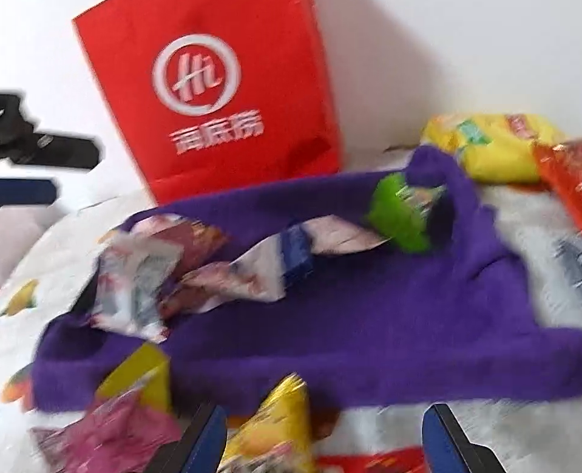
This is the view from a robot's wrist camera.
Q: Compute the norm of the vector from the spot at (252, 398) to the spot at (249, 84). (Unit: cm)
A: Roughly 27.5 cm.
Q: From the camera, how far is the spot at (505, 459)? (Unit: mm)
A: Roughly 136 mm.
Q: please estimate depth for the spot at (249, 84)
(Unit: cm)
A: Roughly 33.4 cm.
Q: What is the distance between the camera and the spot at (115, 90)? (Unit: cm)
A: Roughly 34.4 cm.
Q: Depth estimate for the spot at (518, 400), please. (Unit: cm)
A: Roughly 15.8 cm.
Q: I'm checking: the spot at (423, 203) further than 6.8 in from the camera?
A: Yes.
